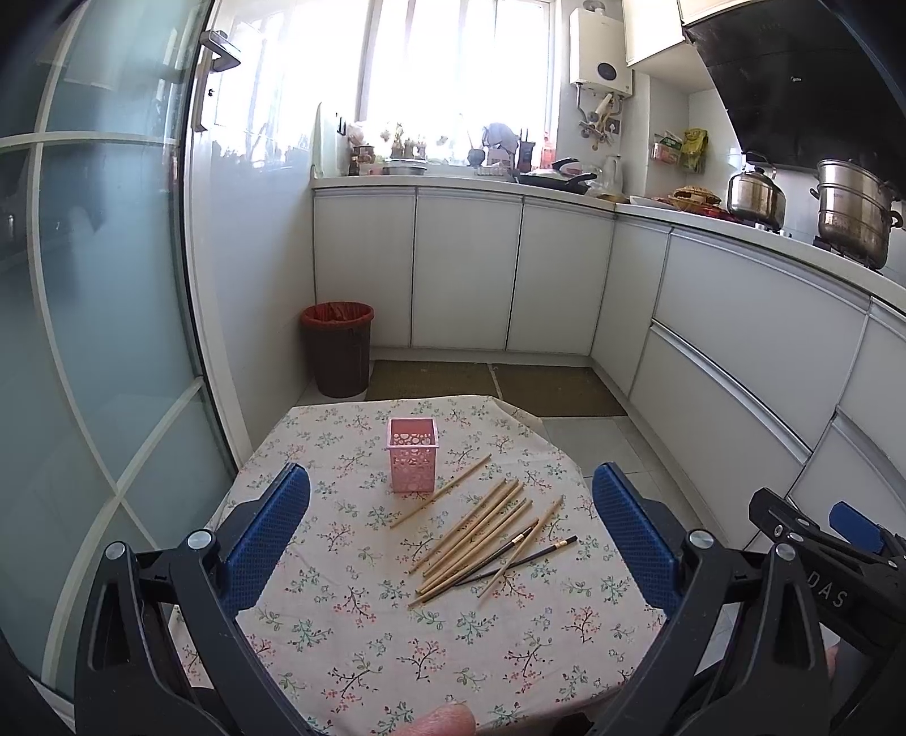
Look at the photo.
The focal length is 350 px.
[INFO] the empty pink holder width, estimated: 7.1cm.
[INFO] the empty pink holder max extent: 12.6cm.
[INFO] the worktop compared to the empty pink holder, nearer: The worktop.
